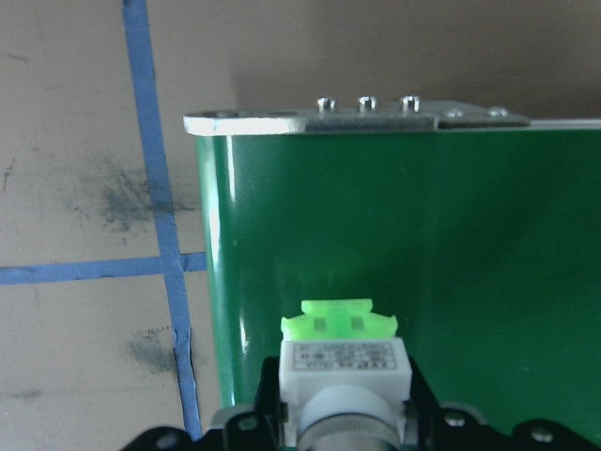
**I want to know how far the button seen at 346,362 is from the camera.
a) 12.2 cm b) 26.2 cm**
a) 12.2 cm

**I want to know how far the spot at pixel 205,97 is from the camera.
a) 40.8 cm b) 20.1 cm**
b) 20.1 cm

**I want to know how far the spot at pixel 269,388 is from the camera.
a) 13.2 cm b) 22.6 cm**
a) 13.2 cm

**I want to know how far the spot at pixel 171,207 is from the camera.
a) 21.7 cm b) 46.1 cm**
a) 21.7 cm

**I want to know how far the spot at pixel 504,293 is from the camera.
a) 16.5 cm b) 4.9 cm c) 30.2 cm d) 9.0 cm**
a) 16.5 cm

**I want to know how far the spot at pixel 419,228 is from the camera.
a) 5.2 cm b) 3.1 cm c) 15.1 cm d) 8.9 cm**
c) 15.1 cm

